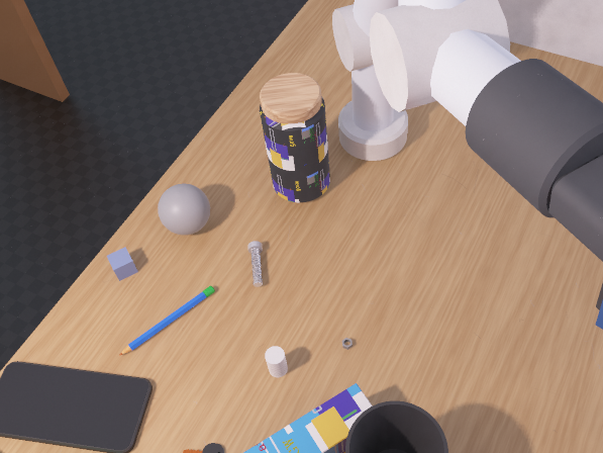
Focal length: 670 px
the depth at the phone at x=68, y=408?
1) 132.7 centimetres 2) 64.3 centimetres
2
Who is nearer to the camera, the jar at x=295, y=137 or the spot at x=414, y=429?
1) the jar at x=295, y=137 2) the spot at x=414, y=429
2
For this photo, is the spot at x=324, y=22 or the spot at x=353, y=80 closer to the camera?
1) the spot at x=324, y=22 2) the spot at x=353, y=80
2
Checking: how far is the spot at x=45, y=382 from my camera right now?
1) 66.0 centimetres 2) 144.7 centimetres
1
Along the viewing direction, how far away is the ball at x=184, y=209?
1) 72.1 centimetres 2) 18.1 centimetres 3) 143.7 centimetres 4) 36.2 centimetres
1
